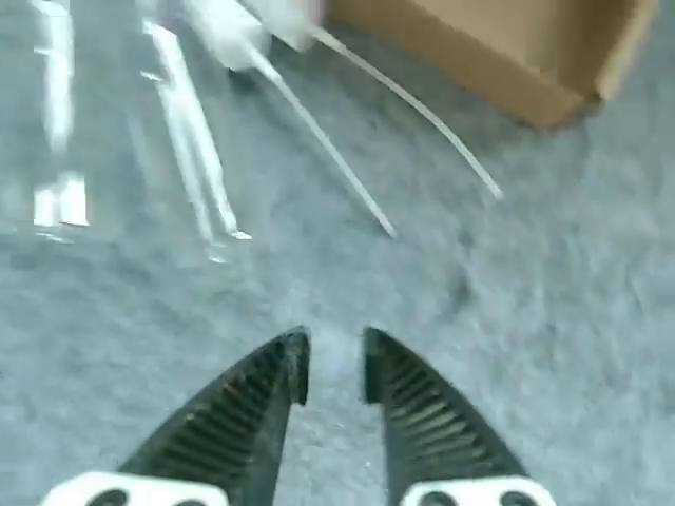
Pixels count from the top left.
Question: quick q: the loose spray tops at (x=237, y=21) under 0.08 meters from the cam? (yes/no)
Answer: no

Question: Compute the depth of the spot at pixel (x=406, y=258) in camera coordinates. Give it in meters. Round it. Tell me briefly.
Answer: Depth: 0.21 meters.

Question: At what distance from the camera does the spot at pixel (x=465, y=380) appear? Give it in meters. Round it. Tell me briefly.
Answer: Its depth is about 0.21 meters.

Question: How far does the spot at pixel (x=569, y=317) lie from the point of view of this shot? Give it in meters. Round it. Tell me briefly.
Answer: Around 0.21 meters.

